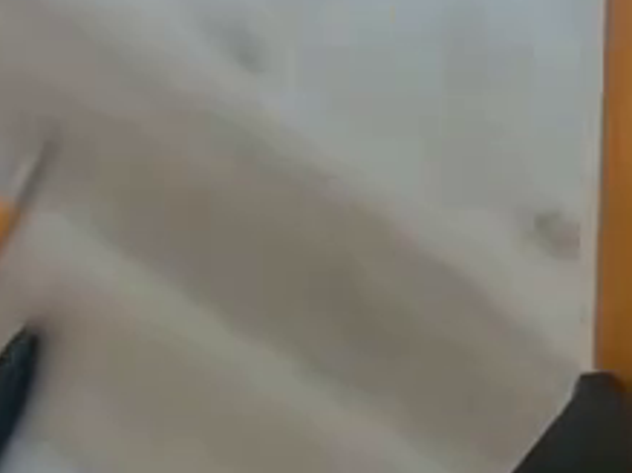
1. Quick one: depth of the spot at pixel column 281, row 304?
The camera is 8.2 in from the spot at pixel column 281, row 304.
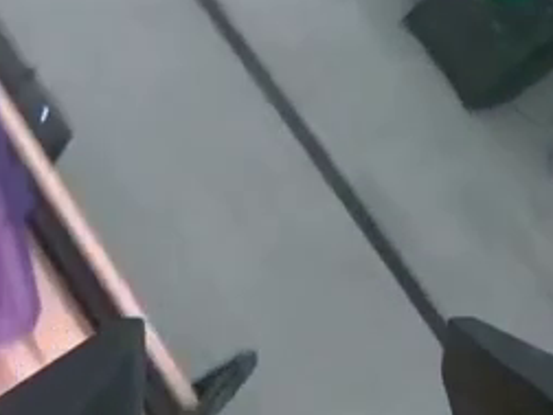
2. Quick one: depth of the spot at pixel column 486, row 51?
The camera is 105.0 in from the spot at pixel column 486, row 51.
